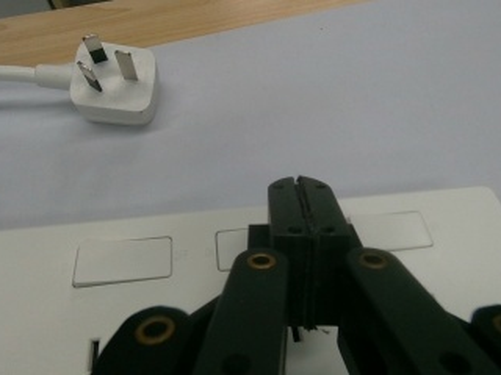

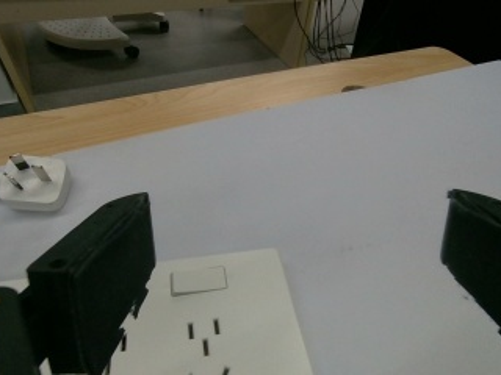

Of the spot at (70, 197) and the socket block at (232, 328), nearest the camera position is the socket block at (232, 328).
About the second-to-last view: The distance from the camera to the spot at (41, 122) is 174 mm.
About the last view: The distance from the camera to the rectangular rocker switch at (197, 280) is 186 mm.
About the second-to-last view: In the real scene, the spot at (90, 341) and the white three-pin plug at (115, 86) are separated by 111 mm, point to point.
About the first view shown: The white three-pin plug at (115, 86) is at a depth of 159 mm.
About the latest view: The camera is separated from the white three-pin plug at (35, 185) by 229 mm.
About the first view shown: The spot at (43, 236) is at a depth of 113 mm.
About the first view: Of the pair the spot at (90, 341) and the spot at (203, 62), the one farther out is the spot at (203, 62).
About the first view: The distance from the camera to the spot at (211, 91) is 189 mm.
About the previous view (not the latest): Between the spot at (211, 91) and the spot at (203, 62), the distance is 24 mm.
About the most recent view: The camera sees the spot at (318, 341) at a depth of 195 mm.
